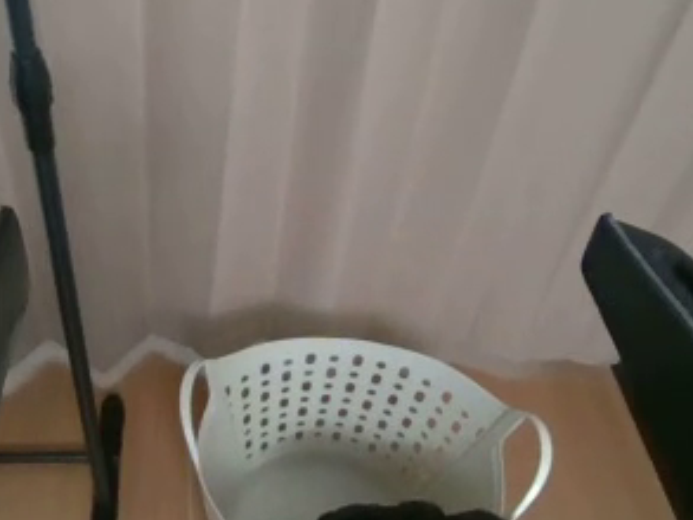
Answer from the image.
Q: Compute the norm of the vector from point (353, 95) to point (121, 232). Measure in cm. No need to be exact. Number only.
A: 41
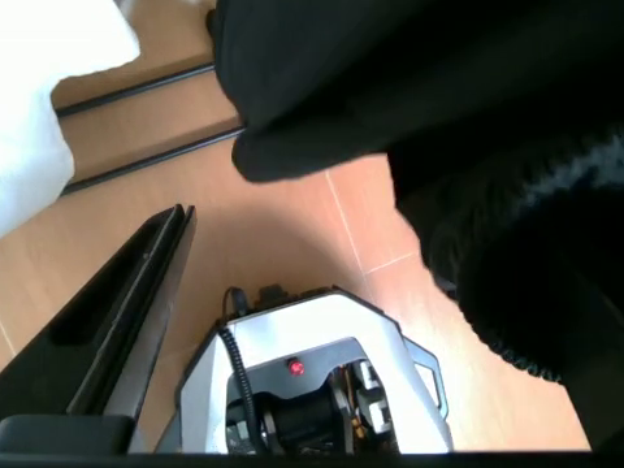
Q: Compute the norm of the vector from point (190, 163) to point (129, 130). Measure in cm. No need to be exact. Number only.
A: 15
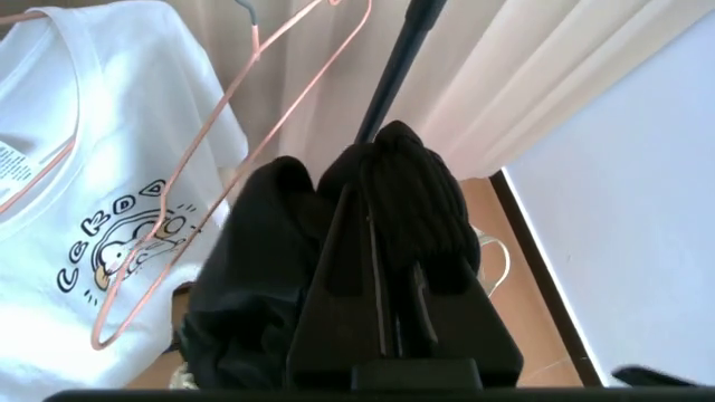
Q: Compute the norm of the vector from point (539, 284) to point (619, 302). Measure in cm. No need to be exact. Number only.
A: 32
